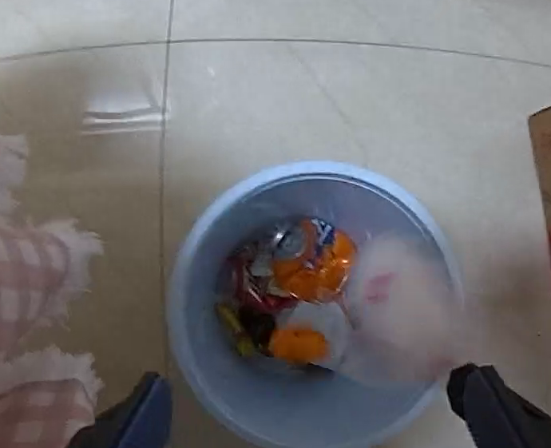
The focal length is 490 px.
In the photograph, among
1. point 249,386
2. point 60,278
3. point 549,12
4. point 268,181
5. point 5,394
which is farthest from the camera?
point 549,12

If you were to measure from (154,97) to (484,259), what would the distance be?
1.768 feet

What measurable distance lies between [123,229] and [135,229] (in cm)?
1.7

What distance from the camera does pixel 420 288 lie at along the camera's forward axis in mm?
458

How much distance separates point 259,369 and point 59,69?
525 mm

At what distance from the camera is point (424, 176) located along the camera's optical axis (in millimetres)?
697

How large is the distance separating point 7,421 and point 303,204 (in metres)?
0.377

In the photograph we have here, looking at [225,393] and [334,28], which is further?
[334,28]

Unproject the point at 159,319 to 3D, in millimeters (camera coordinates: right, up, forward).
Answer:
(-157, -127, 642)

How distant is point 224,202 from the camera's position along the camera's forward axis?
40.1cm

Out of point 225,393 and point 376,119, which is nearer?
point 225,393

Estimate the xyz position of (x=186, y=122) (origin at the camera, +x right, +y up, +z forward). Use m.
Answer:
(-0.126, 0.143, 0.679)

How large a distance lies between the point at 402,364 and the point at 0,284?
15.70 inches

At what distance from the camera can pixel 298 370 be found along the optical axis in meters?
0.599

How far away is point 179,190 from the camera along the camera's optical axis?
0.667 meters

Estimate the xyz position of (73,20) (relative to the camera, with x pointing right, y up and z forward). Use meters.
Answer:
(-0.322, 0.322, 0.686)

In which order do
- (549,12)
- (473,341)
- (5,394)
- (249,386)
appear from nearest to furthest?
(5,394)
(249,386)
(473,341)
(549,12)

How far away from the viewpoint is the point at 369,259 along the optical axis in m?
0.556

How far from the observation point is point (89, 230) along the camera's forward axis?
25.64 inches

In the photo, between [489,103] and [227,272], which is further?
[489,103]

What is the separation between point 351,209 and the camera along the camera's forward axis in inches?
19.40

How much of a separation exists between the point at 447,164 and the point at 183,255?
1.536 ft

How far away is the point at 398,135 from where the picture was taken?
701 mm
